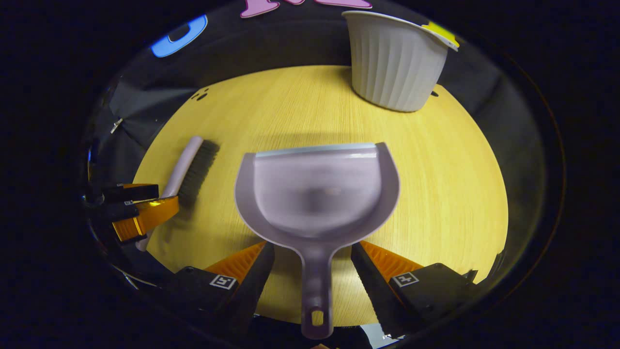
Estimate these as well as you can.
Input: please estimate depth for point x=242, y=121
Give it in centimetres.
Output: Approx. 26.7cm.
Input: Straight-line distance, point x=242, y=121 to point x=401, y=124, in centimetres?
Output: Approx. 30.0cm.
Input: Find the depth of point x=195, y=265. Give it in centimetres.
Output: Approx. 15.8cm.
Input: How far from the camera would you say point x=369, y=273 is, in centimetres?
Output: Approx. 8.7cm.
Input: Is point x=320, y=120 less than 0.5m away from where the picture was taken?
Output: Yep.
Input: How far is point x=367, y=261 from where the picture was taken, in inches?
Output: Approx. 3.8in.
